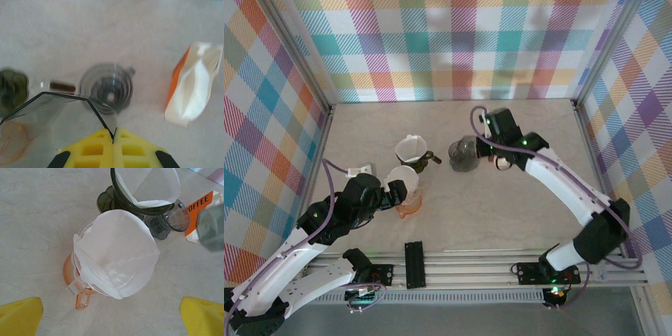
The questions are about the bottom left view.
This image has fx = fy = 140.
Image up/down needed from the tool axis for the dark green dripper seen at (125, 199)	up
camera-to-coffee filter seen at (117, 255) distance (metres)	0.20
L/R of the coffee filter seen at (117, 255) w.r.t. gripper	right
